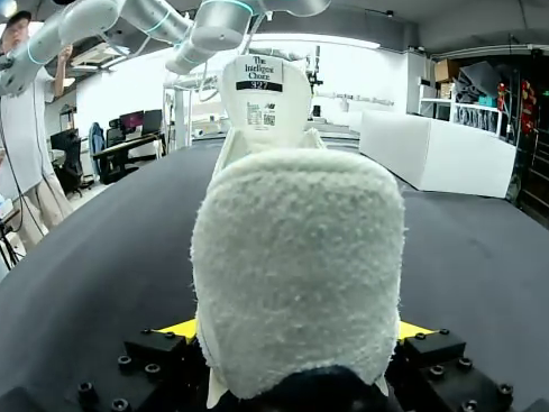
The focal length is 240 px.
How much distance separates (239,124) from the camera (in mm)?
149

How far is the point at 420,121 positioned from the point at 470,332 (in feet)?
1.247

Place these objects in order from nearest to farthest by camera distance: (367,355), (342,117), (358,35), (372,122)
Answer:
(367,355) < (372,122) < (342,117) < (358,35)

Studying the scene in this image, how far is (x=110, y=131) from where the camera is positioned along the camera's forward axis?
3.741 meters

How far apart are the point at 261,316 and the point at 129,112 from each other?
566.4 centimetres

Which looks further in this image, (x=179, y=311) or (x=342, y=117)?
(x=342, y=117)

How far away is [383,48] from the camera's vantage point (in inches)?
145.79

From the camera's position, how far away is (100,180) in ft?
8.157

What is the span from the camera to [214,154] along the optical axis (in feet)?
2.314

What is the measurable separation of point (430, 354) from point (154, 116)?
244.9 centimetres

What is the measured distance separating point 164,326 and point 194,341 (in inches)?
3.07

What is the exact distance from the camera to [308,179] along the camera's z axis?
0.051 meters

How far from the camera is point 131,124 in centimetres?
423.9

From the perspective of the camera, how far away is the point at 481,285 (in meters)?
0.148

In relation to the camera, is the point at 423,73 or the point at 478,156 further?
the point at 423,73

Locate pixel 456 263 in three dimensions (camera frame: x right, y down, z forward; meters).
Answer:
(0.187, 0.055, 0.185)

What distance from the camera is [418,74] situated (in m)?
3.723

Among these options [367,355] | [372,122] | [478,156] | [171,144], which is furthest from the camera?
[171,144]

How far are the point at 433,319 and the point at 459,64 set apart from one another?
5.178 metres

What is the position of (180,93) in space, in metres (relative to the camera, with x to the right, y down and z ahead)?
(-0.818, -0.975, 1.751)

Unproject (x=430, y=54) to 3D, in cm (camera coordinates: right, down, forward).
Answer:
(314.6, -338.7, 342.6)

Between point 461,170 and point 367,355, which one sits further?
point 461,170

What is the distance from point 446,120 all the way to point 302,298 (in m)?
5.065
